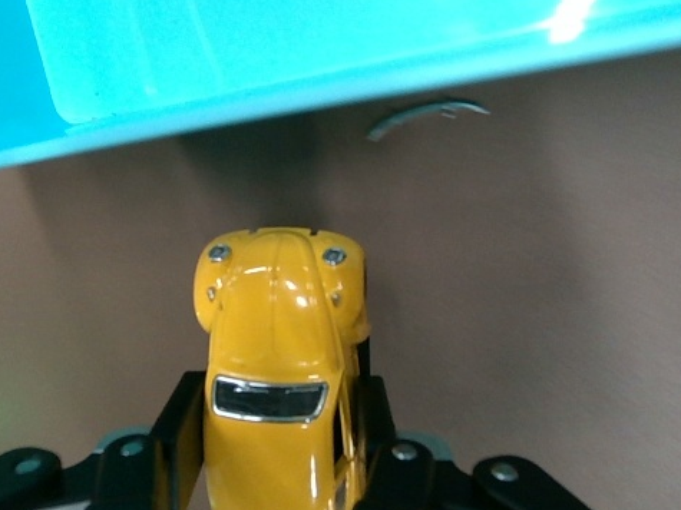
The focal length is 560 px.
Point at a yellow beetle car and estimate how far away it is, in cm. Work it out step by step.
Location: (278, 291)
Opposite edges: (205, 389), (351, 389)
Size in pixels = 351 - 205 = 146 px
True size ~ 3.7 cm
Distance from the camera = focal length * true size / size in pixels = 560 * 3.7 / 146 = 14.2 cm
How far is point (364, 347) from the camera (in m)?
0.166
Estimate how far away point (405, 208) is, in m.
0.217
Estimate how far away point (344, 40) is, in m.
0.205
